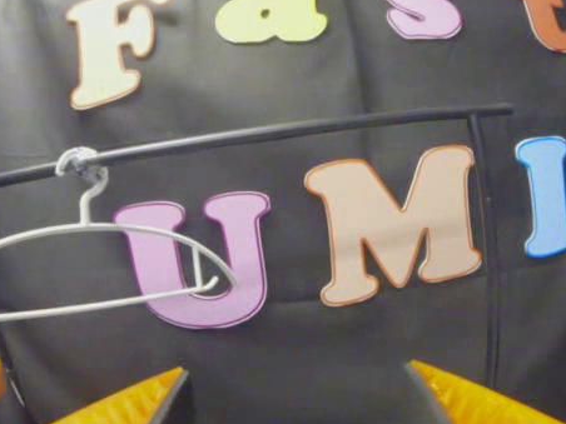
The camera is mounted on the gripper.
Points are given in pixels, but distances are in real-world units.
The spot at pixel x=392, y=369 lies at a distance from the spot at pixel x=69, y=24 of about 114.1 cm.
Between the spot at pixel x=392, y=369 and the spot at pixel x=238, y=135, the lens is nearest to the spot at pixel x=238, y=135.
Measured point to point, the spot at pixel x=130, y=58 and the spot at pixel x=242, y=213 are 45.7 cm apart.
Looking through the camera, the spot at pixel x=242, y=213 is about 77.0 cm away.
